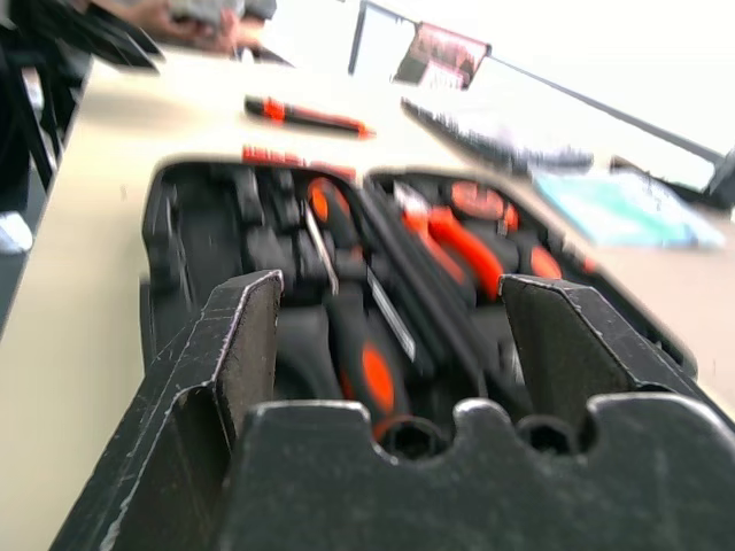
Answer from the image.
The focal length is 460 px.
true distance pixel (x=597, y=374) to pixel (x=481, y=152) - 50.9 centimetres
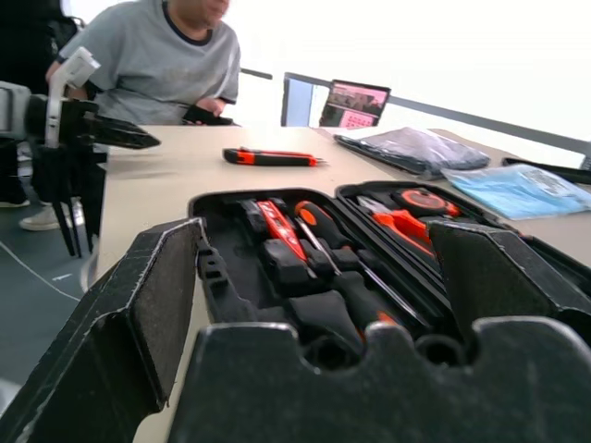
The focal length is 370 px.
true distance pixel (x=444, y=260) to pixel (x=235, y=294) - 15.4 centimetres
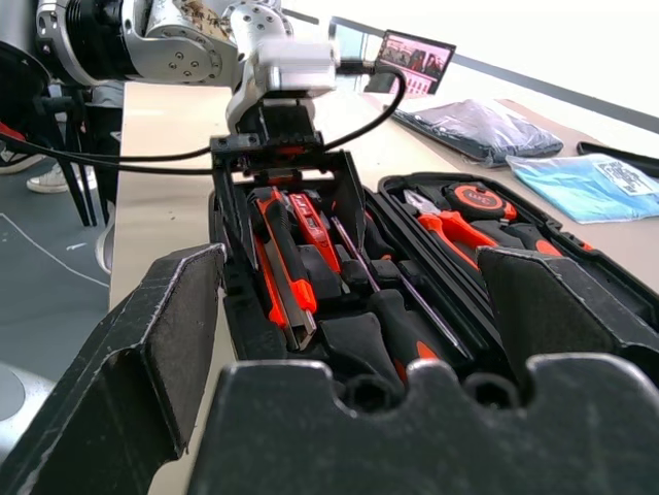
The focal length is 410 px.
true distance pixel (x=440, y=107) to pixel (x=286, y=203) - 44.3 centimetres
